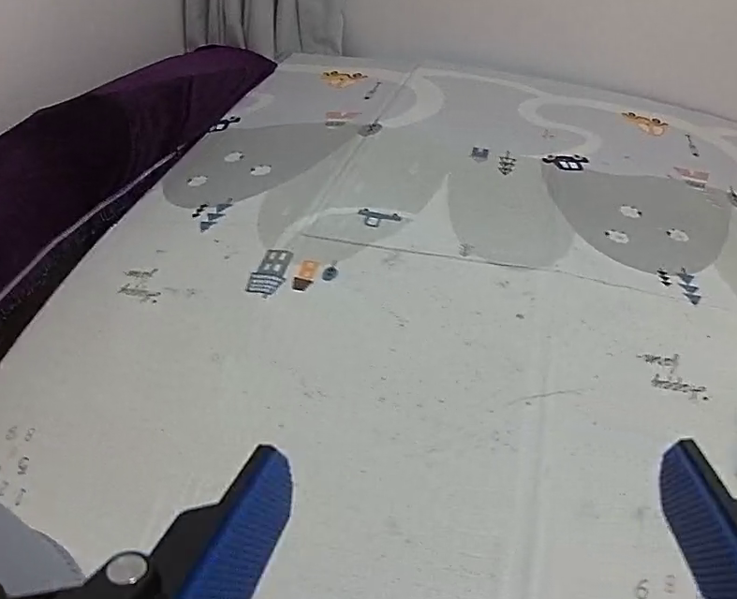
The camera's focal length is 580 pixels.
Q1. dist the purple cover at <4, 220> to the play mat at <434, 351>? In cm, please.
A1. 74.1 centimetres

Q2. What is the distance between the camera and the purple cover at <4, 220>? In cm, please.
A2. 82.4 centimetres

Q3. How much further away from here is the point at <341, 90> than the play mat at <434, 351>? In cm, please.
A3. 64.2 centimetres

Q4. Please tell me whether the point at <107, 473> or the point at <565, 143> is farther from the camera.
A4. The point at <565, 143>

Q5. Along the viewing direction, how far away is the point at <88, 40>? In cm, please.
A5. 119.3 centimetres

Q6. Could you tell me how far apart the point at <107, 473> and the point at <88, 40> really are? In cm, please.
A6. 106.9 centimetres

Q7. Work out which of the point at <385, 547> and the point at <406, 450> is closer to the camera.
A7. The point at <385, 547>

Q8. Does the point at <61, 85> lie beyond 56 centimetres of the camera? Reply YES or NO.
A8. YES

